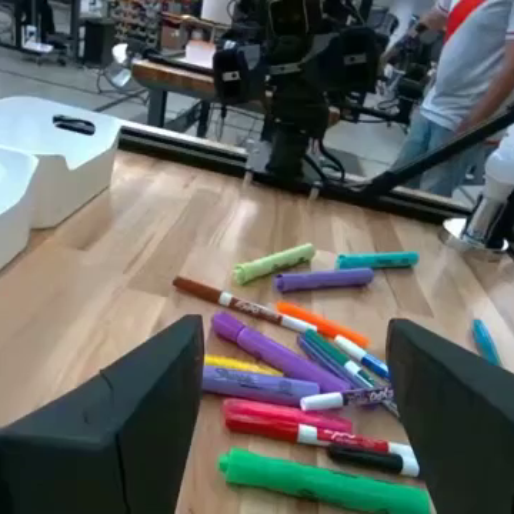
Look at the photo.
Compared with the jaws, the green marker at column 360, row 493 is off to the right.
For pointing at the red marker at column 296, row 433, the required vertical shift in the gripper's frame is down.
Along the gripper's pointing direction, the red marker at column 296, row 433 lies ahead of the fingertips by 138 mm.
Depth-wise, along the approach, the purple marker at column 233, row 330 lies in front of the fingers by 230 mm.
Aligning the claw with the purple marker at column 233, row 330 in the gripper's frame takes 34 mm left and 122 mm down.
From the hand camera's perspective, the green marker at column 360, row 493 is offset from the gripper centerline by 152 mm down.
